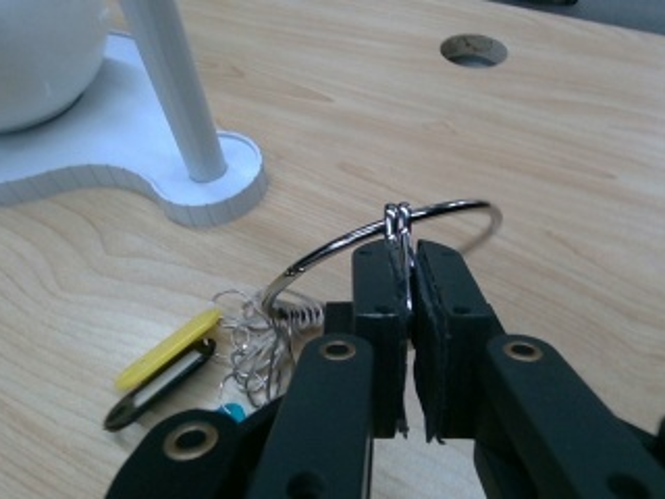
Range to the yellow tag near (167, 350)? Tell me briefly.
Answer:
Somewhere near 187 mm.
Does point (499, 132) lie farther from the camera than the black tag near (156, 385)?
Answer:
Yes
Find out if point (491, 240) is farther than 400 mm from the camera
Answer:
No
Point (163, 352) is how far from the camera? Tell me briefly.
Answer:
187 mm, roughly.
